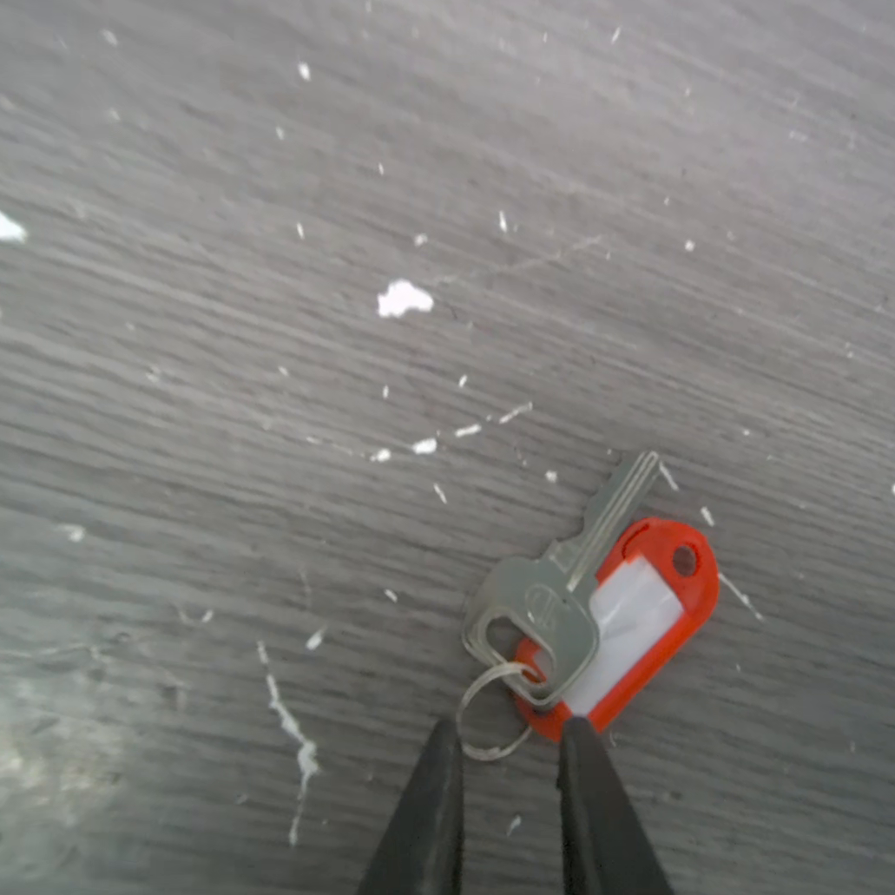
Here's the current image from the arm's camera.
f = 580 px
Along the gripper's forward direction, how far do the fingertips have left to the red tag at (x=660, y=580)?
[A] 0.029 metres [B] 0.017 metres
A
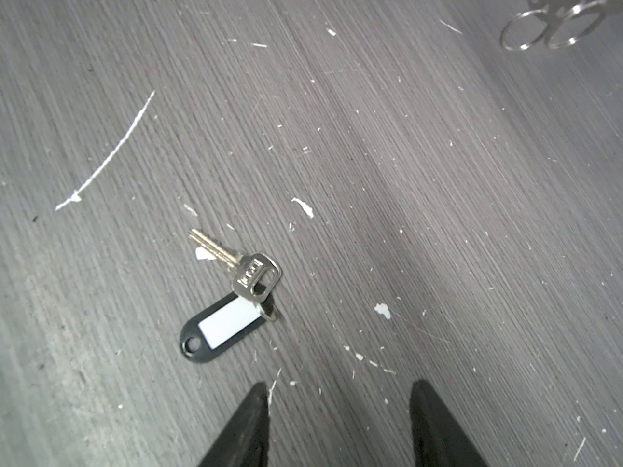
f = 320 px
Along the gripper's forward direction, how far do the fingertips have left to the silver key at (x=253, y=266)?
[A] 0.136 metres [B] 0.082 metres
B
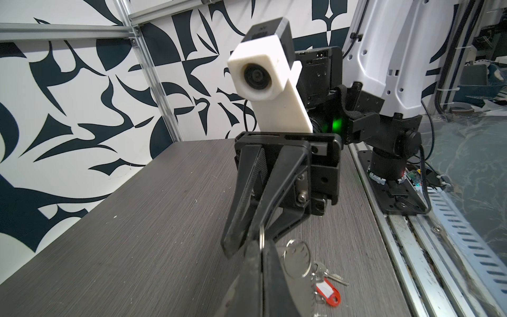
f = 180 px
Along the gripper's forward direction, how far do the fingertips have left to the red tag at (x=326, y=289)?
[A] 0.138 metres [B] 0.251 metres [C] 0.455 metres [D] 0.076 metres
D
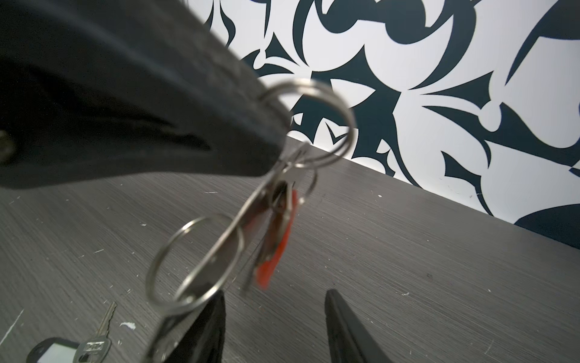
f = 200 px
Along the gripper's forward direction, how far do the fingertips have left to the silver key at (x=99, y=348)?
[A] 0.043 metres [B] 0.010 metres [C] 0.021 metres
A
